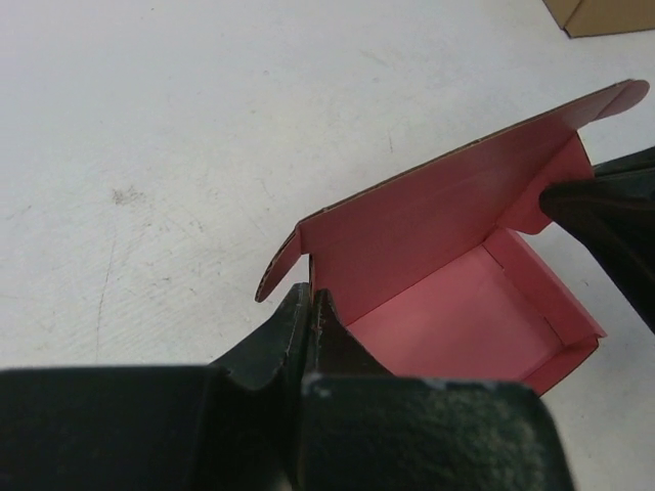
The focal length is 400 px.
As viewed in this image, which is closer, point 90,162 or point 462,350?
point 462,350

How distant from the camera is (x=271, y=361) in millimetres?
80

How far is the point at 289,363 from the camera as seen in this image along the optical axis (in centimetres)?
7.9

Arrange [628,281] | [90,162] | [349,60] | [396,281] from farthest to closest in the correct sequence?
1. [349,60]
2. [90,162]
3. [396,281]
4. [628,281]

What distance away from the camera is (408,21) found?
339mm

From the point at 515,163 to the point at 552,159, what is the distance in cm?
2.7

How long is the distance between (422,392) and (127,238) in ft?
0.84

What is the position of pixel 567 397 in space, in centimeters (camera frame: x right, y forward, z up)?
(13.9, 22.9, -8.5)

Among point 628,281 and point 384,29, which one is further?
point 384,29

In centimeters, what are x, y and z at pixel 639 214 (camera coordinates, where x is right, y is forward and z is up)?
(10.5, 13.3, 1.2)

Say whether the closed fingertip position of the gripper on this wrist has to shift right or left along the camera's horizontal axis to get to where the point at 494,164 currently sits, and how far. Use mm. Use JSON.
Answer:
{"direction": "right", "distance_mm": 68}

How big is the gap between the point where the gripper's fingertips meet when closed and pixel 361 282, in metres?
0.04

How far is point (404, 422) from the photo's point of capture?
0.03 meters

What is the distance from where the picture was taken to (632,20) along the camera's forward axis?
33.7cm

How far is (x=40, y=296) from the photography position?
23.5cm

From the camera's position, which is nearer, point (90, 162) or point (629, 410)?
point (629, 410)

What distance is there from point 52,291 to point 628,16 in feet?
1.57

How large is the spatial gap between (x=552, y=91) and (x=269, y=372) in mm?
344

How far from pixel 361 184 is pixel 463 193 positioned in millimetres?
122

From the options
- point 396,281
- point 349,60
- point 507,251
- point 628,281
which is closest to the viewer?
point 628,281

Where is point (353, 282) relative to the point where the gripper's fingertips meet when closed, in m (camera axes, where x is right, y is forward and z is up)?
(0.017, 0.027, 0.003)

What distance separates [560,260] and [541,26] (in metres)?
0.22

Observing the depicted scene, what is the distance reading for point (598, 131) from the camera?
30.4 cm

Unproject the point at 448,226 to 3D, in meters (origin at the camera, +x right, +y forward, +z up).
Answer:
(0.058, 0.188, 0.011)

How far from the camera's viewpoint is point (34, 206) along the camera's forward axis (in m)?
0.26

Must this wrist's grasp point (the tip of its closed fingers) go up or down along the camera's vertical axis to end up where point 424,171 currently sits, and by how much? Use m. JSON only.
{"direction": "up", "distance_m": 0.042}

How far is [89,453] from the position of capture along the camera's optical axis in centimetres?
2.9
